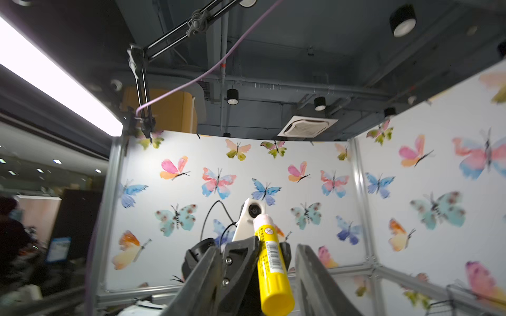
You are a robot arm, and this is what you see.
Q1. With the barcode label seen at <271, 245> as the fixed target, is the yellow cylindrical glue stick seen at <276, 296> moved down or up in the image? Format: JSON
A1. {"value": "up"}

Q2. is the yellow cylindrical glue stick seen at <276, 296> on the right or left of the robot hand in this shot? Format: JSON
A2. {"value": "right"}

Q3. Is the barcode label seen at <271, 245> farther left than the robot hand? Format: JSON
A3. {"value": false}

